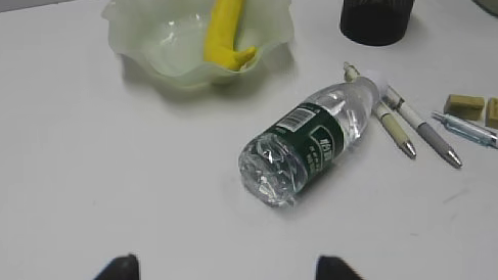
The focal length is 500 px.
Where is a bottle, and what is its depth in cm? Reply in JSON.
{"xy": [285, 157], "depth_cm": 40.9}
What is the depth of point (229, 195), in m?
0.449
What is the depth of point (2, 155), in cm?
49.2
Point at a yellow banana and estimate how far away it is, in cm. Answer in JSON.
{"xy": [228, 6], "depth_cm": 57.5}
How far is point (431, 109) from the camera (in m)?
0.517
